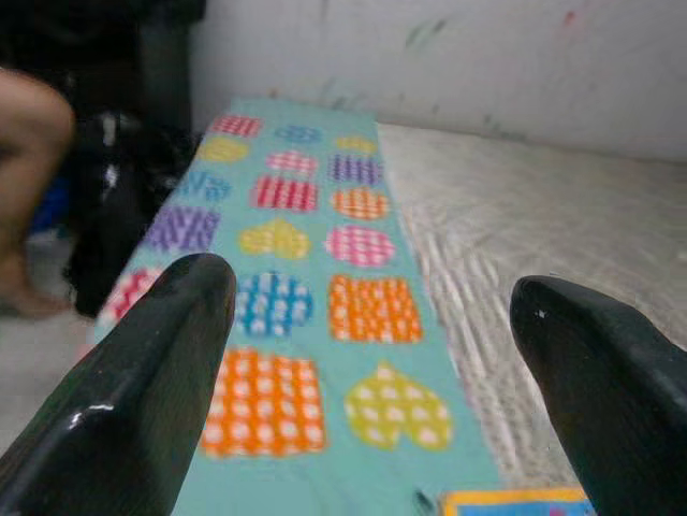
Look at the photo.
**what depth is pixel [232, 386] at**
It's about 475 millimeters away.

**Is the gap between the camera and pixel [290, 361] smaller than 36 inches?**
yes

